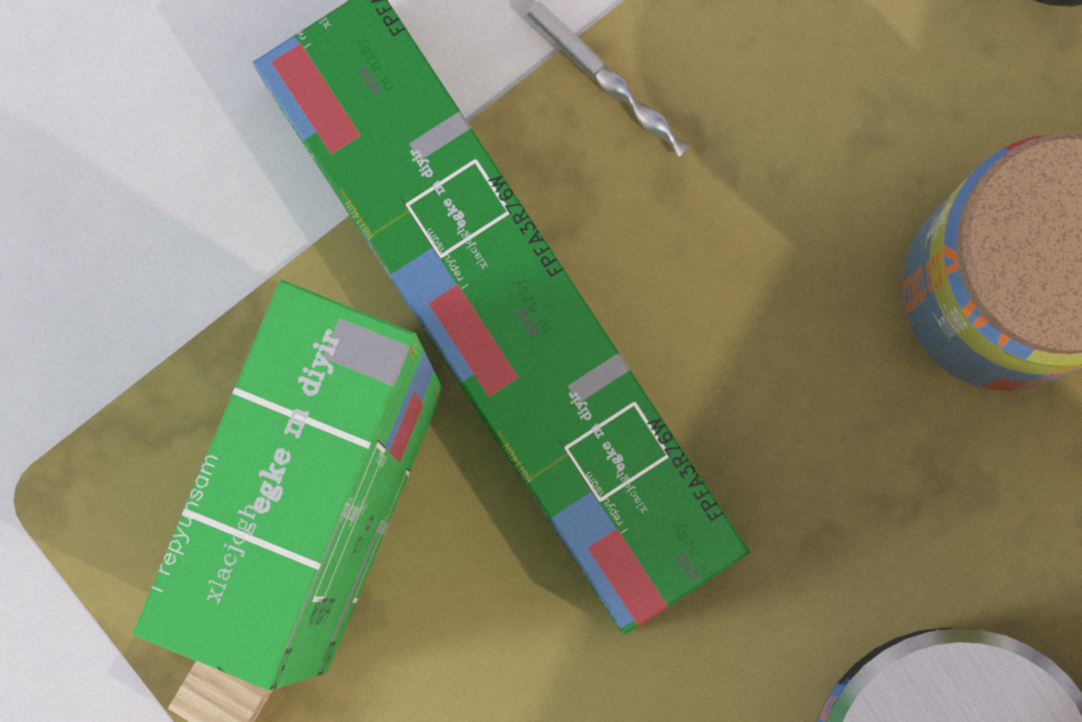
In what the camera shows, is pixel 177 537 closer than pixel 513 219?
Yes

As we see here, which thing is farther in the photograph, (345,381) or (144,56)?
(144,56)

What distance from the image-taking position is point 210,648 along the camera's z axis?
695 mm

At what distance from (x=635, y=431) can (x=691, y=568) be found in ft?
0.142

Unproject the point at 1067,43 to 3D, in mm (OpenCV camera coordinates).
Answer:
(162, -98, 896)

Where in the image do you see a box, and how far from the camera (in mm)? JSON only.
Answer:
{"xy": [293, 493], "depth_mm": 698}

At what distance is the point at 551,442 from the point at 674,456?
3.6cm

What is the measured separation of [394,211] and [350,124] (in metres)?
0.029

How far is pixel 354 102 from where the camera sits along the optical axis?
33.76 inches

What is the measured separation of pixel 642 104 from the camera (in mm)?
891

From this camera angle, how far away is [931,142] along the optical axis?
893 millimetres

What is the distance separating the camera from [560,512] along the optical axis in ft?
2.779

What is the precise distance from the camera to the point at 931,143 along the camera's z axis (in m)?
0.893

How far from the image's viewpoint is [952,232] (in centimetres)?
79.0

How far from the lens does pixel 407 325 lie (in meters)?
0.889

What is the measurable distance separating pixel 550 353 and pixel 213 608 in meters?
0.186

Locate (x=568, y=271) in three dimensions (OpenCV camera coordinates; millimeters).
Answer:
(8, -27, 890)
